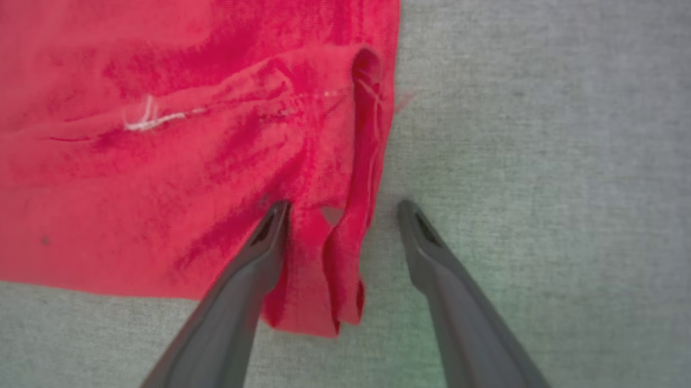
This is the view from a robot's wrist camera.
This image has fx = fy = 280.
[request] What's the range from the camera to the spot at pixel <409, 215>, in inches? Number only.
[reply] 3.6
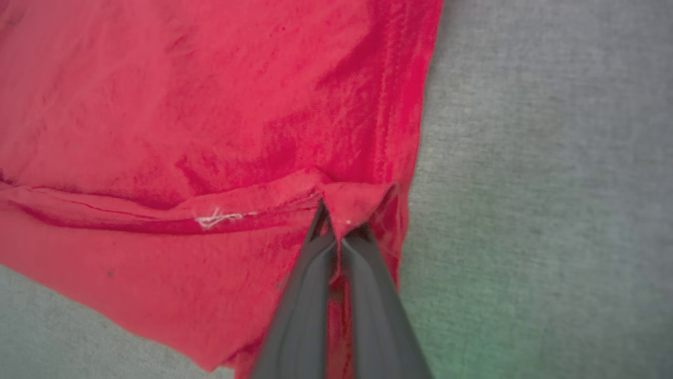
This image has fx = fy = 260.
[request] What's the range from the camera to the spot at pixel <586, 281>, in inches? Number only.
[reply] 3.2
